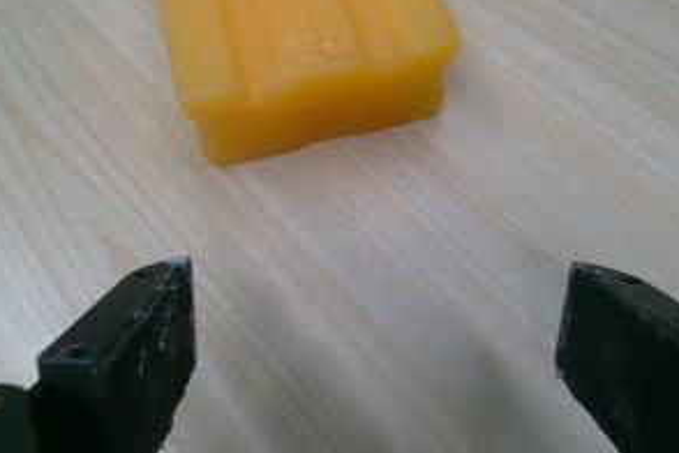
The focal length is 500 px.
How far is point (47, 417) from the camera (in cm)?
6.3
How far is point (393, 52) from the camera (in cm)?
12.3
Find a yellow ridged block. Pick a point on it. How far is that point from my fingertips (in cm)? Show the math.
Where the fingertips would meet: at (366, 278), depth ≈ 11.2 cm
Yellow ridged block: at (312, 52), depth ≈ 12.2 cm
Ahead = object depth − fingertip depth = 12.2 − 11.2 = 1.0 cm
Right of the fingertips ≈ -1.2 cm
Down from the fingertips ≈ -5.4 cm
Distance = √(ahead² + right² + down²) = √(1.0² + (-1.2)² + (-5.4)²) = 5.6 cm
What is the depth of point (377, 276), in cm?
13.2
